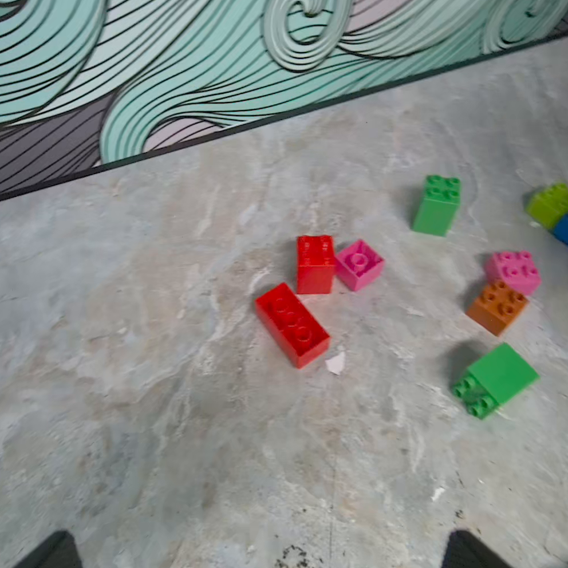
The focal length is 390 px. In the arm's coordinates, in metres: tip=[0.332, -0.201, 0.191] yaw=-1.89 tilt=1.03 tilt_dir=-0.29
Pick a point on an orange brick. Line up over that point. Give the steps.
Orange brick: pixel (499, 305)
Where the gripper would land: (275, 565)
Offset right in the picture ≈ 0.191 m
Offset up in the picture ≈ 0.173 m
Picture right, in the arm's axes = (cos(yaw), sin(yaw)) = (cos(-1.89), sin(-1.89)) = (-0.314, -0.949)
Picture up, in the arm's axes = (-sin(yaw), cos(yaw)) = (0.949, -0.314)
Move = offset right × picture right + offset up × picture up = 0.191 × (-0.314, -0.949) + 0.173 × (0.949, -0.314) = (0.104, -0.236) m
Target = tip + move = (0.332, -0.201) + (0.104, -0.236) = (0.436, -0.437) m
Distance to move = √(0.104² + (-0.236)²) = 0.258 m
Already lined up (within 0.02 m)? 0.258 ≥ 0.02, so no
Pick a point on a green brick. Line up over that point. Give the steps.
Green brick: pixel (494, 379)
Where the gripper would land: (275, 565)
Offset right in the picture ≈ 0.162 m
Offset up in the picture ≈ 0.106 m
Picture right, in the arm's axes = (cos(yaw), sin(yaw)) = (cos(-1.89), sin(-1.89)) = (-0.314, -0.949)
Picture up, in the arm's axes = (-sin(yaw), cos(yaw)) = (0.949, -0.314)
Move = offset right × picture right + offset up × picture up = 0.162 × (-0.314, -0.949) + 0.106 × (0.949, -0.314) = (0.050, -0.187) m
Target = tip + move = (0.332, -0.201) + (0.050, -0.187) = (0.382, -0.388) m
Distance to move = √(0.050² + (-0.187)²) = 0.194 m
Already lined up (within 0.02 m)? 0.194 ≥ 0.02, so no
